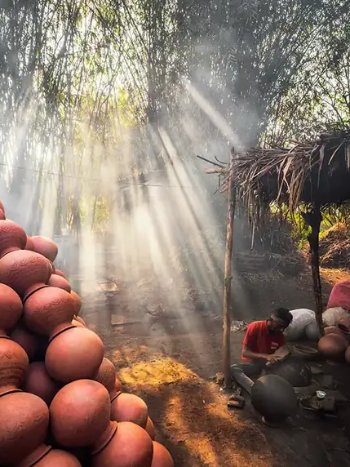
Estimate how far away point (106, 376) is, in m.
2.672
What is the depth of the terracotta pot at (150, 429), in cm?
291.3
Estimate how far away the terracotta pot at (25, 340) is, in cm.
256.1
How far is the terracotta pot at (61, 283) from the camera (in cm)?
317.0
